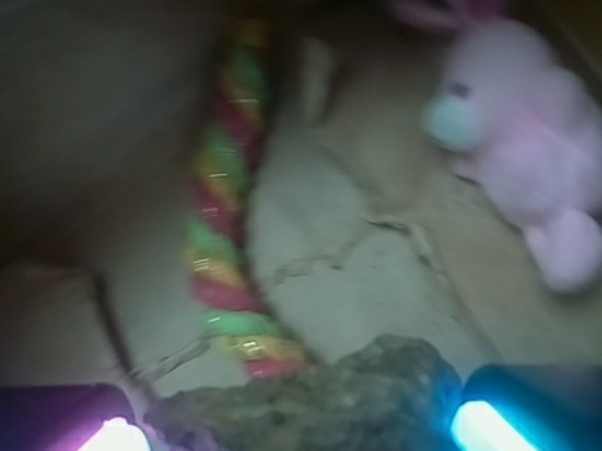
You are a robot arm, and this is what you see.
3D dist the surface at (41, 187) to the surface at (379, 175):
12.4 cm
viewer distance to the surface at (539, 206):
14.6 cm
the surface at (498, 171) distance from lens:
15.3 cm
